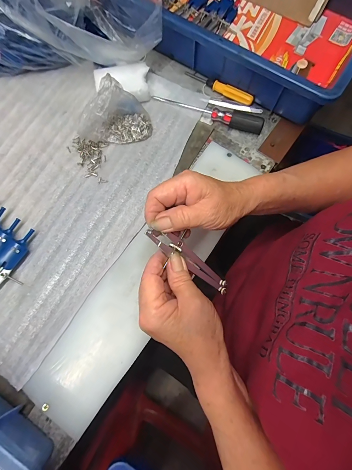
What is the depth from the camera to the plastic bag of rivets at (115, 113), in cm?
35.0
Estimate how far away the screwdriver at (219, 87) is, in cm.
40.3
